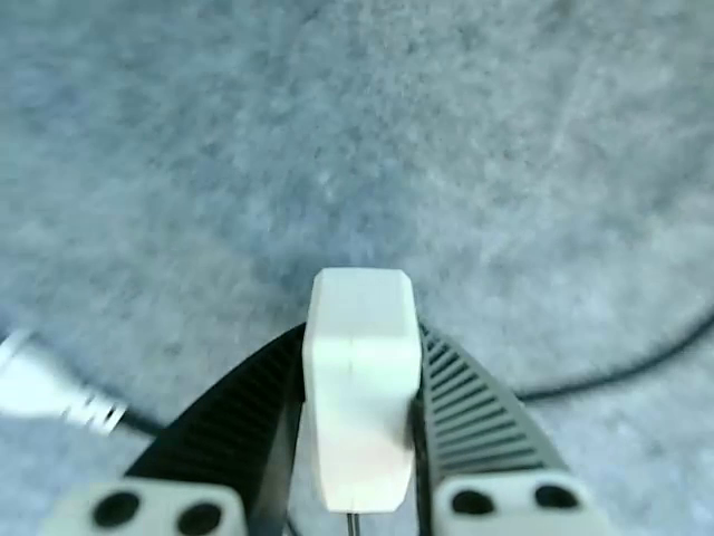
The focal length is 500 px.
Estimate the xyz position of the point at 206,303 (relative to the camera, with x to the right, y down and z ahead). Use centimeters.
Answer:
(-4.2, 0.9, 14.1)

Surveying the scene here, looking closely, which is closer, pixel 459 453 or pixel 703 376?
pixel 459 453

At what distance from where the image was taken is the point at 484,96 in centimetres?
11.0

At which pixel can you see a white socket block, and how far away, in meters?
(360,412), 0.110 meters

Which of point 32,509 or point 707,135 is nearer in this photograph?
point 707,135

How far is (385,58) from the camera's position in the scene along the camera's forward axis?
0.107 m

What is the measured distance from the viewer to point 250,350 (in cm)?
14.9

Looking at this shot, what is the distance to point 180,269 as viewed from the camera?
0.444ft

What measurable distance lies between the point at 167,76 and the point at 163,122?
0.010 m

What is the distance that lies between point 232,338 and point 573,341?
0.098 metres

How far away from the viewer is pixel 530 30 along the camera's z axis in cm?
10.3

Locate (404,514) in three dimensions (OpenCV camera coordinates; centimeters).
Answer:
(1.8, 9.0, 18.6)

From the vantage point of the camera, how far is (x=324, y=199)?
12.3 centimetres

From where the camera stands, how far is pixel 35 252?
0.441 feet

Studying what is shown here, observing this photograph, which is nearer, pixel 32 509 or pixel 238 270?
pixel 238 270

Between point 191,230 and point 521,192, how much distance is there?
83 millimetres

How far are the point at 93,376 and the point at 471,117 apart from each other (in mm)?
134

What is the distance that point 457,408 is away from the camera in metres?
0.096
